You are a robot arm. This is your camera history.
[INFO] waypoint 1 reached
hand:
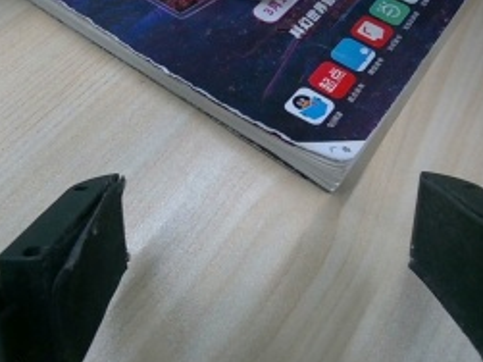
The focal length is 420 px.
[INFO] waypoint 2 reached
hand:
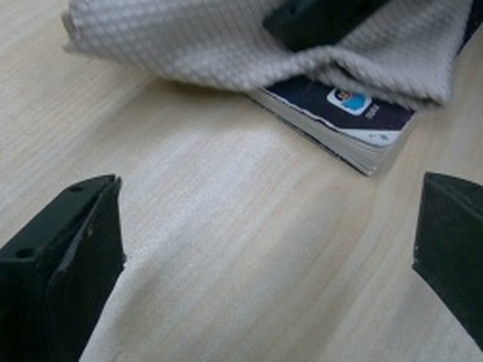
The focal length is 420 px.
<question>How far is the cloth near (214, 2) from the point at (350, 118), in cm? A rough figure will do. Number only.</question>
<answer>6</answer>
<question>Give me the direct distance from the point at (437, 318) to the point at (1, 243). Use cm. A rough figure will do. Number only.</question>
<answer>13</answer>
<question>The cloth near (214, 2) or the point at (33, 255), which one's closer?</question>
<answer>point at (33, 255)</answer>
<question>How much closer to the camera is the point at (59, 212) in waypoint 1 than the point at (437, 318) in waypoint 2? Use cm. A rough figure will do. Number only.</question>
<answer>5</answer>
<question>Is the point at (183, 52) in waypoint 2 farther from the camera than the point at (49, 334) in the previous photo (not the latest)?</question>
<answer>Yep</answer>
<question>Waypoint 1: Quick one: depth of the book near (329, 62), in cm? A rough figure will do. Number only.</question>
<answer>14</answer>
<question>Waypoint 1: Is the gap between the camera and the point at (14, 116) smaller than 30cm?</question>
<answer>Yep</answer>
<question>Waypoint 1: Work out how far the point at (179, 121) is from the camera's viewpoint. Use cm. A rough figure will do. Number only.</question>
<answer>14</answer>
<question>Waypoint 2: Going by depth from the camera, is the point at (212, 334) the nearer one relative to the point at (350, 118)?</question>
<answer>Yep</answer>
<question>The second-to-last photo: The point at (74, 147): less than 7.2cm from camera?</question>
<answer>Nope</answer>
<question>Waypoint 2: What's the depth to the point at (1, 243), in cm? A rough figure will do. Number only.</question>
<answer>12</answer>
